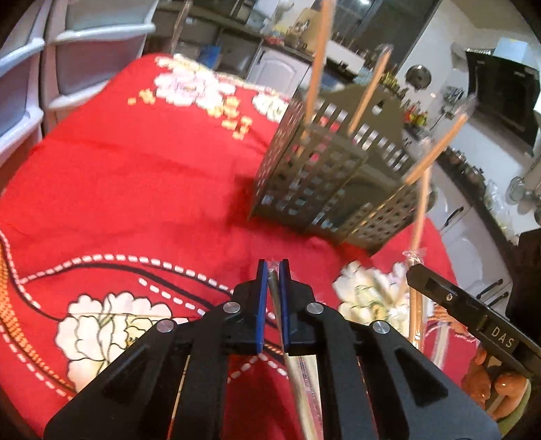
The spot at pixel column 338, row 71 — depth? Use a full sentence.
The camera is separated from the spot at pixel column 338, row 71 by 1.347 m.
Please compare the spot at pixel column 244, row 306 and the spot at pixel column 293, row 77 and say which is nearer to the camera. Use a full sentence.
From the camera's viewpoint, the closer of the spot at pixel column 244, row 306 and the spot at pixel column 293, row 77 is the spot at pixel column 244, row 306.
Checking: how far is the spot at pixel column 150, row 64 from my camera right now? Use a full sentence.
In camera coordinates, the spot at pixel column 150, row 64 has a depth of 0.323 m.
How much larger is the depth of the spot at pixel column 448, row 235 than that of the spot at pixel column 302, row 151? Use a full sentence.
In this image, the spot at pixel column 448, row 235 is behind the spot at pixel column 302, row 151 by roughly 0.549 m.
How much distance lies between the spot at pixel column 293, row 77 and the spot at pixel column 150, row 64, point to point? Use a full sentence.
Taking depth into account, the spot at pixel column 293, row 77 and the spot at pixel column 150, row 64 are 1.437 m apart.
